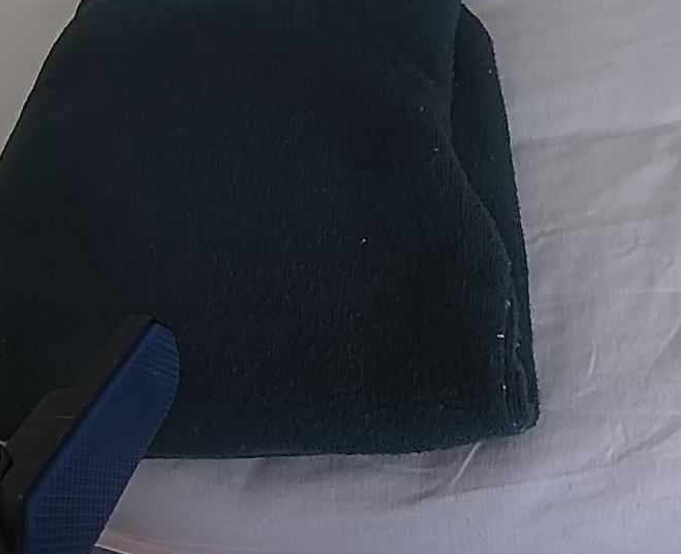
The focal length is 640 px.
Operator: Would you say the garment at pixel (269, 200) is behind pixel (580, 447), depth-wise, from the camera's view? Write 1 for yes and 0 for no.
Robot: 1
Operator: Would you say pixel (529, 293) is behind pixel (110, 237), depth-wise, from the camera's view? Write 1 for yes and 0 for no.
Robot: 0
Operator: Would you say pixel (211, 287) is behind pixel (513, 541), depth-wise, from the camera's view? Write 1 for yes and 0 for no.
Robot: 1
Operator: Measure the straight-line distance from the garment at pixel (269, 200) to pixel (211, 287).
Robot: Straight line: 0.044 meters.
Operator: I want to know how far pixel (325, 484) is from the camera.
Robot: The depth is 0.244 meters.
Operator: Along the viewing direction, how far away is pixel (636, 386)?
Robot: The depth is 0.226 meters.
